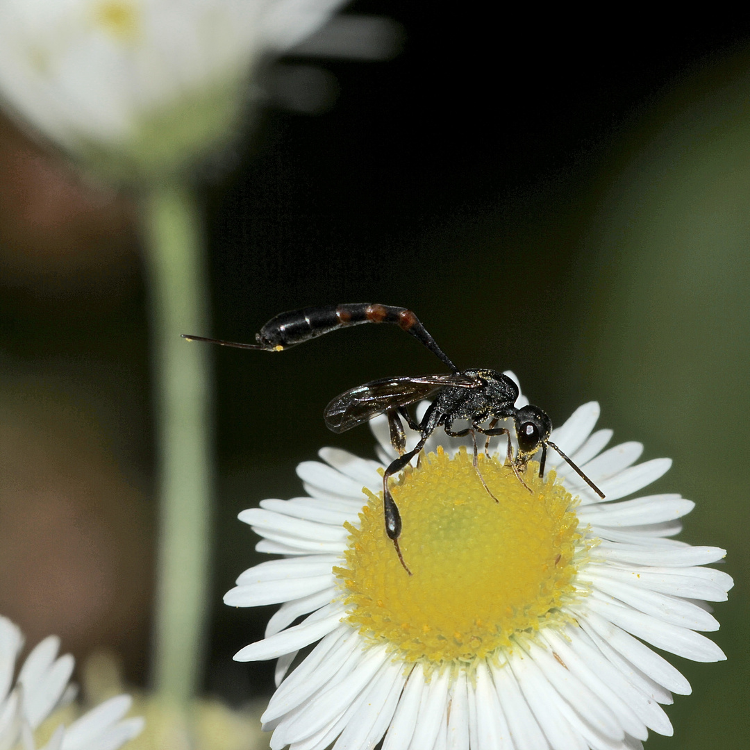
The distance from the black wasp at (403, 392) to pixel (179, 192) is 0.012 m.
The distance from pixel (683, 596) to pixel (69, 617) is 0.037 m.
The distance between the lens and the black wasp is 0.045 m.
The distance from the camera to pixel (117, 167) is 0.050 m.
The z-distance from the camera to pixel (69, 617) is 0.067 m.
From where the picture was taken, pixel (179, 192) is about 0.051 m away.
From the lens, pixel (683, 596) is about 0.038 m away.
